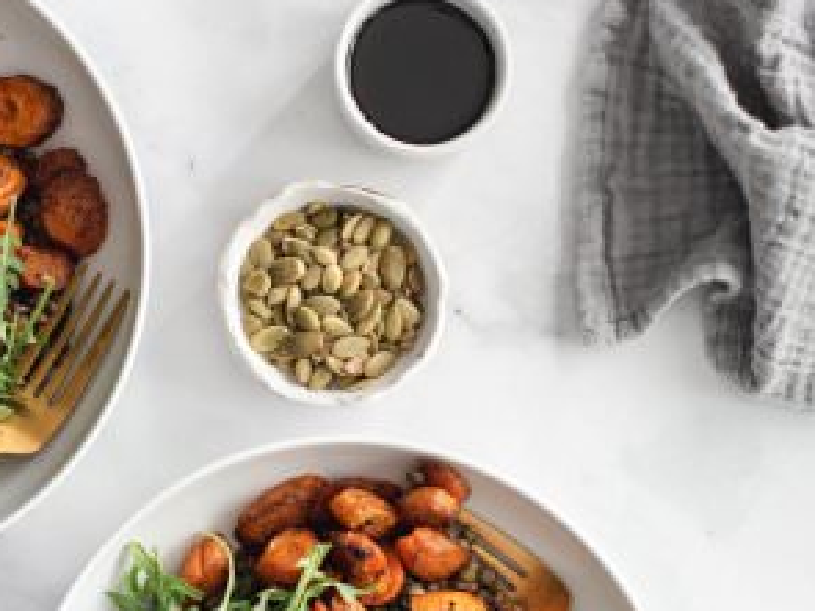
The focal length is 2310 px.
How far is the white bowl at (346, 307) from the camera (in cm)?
82.1
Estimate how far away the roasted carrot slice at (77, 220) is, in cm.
81.9
